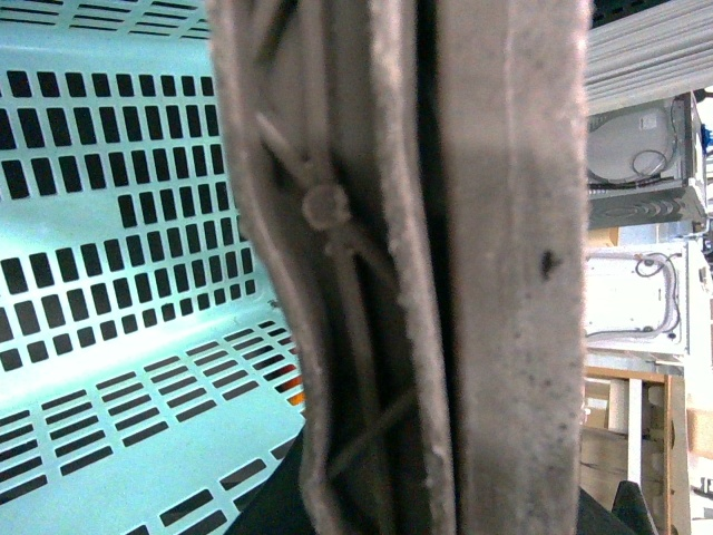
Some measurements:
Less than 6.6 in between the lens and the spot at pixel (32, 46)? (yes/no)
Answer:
No.
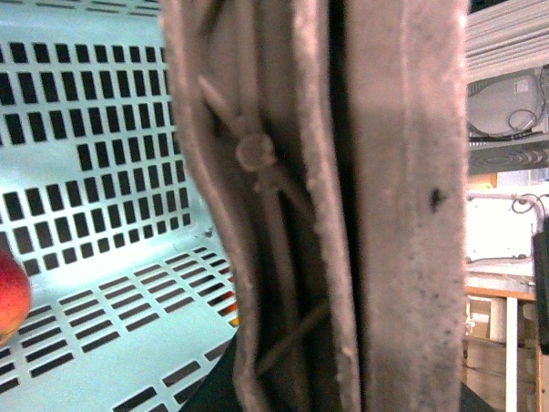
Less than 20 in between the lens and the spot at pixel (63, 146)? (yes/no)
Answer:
Yes.
